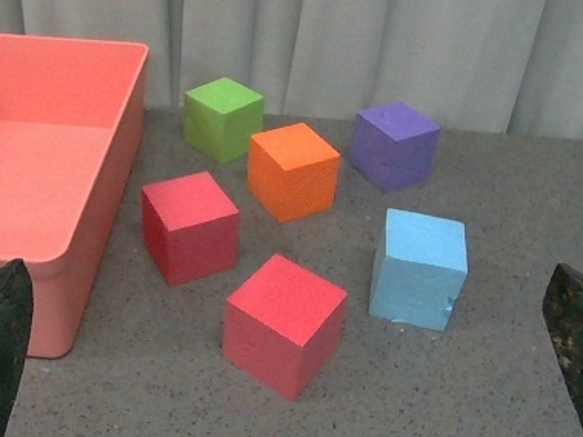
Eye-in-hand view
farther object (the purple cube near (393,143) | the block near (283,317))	The purple cube.
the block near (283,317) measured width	7.9 centimeters.
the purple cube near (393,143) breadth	8.2 centimeters.
